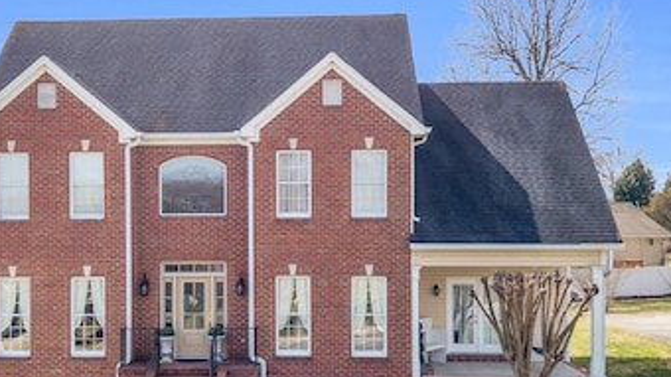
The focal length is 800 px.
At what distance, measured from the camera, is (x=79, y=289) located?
17.4 metres

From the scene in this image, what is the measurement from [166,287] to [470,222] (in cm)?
719

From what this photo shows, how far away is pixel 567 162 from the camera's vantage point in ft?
65.8

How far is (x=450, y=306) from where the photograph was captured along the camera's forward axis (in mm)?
21099

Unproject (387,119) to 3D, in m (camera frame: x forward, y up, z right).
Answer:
(17.96, 1.52, 1.14)

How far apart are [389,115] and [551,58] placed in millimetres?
24156

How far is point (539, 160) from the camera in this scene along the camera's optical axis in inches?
795

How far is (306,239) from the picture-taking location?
1786 centimetres

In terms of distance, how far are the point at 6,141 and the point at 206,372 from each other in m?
6.82

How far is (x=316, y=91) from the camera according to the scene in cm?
1792

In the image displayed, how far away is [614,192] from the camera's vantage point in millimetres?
68311

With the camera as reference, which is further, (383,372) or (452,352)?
(452,352)

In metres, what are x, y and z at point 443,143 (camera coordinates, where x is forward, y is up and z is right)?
(20.75, 1.15, 2.72)

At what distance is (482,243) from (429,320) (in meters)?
3.26

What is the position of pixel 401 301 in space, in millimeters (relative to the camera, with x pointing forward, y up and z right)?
(17919, -2526, 1465)

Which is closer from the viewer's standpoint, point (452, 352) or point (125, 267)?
point (125, 267)

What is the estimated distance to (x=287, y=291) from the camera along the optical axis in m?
17.9

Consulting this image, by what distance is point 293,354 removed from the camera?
17700mm

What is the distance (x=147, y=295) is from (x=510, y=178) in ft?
29.8

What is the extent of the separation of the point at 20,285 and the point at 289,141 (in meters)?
6.85
